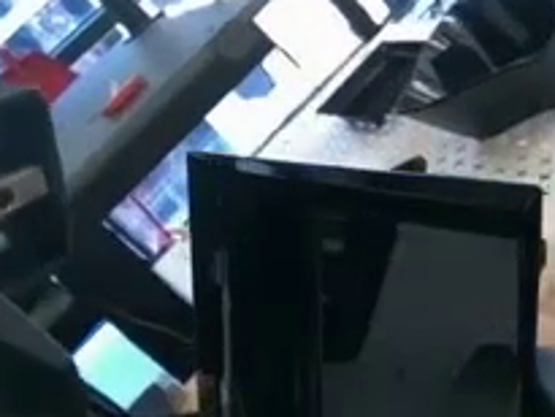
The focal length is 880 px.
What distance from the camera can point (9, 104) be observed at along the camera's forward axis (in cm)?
26.2

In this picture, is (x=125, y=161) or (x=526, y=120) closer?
(x=526, y=120)

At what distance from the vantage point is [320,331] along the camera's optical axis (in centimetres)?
12.7

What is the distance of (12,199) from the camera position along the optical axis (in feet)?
0.863

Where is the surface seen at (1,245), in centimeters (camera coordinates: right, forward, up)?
(-7.8, 27.2, -1.1)

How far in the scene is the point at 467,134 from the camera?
0.384 metres

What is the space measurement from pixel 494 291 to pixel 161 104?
0.955 m

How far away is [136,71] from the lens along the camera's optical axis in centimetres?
122.7

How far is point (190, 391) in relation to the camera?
0.778m

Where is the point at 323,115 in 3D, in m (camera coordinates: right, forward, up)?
(0.030, 0.532, 0.056)

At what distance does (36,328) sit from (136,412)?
587 millimetres

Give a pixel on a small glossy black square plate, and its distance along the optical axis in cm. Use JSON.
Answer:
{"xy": [364, 320], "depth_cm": 12.2}

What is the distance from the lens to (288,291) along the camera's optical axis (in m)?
0.129

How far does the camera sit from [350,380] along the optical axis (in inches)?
4.95

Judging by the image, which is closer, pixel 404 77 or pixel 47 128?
pixel 47 128

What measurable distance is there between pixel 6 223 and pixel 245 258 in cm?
15.5

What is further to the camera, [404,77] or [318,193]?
[404,77]

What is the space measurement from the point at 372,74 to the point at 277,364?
40.5cm
